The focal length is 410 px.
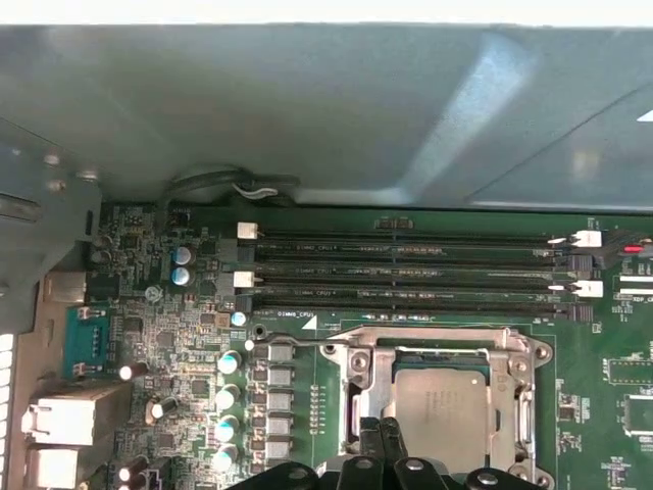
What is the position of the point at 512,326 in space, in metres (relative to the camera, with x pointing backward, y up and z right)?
(-0.180, -0.034, 0.083)

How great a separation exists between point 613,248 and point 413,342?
0.291 feet

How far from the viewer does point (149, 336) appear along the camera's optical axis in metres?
0.183

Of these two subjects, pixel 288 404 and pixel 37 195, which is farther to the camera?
pixel 288 404

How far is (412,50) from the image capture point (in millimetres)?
69

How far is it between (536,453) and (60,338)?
21.0 centimetres

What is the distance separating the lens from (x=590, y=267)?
16.1 centimetres

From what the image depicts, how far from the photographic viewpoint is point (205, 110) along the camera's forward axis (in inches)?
3.79

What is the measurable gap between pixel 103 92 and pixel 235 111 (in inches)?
1.11

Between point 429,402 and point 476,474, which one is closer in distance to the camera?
point 476,474

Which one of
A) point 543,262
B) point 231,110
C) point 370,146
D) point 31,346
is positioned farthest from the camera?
point 543,262

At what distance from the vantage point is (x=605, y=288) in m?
0.180

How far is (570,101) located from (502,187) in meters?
0.071

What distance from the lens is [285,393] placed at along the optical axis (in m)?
0.173

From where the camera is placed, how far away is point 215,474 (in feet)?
0.584

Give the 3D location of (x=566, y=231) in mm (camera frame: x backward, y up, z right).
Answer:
(-181, 8, 108)

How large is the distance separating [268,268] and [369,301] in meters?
0.047

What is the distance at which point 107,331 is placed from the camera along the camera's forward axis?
0.599ft

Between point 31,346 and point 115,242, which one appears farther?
point 115,242

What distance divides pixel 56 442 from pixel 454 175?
176 mm

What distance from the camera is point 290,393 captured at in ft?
0.576

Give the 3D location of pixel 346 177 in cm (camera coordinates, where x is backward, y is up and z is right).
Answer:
(-15.3, 2.7, 0.7)

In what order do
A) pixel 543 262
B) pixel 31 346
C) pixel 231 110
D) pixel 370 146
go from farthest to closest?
pixel 543 262
pixel 31 346
pixel 370 146
pixel 231 110
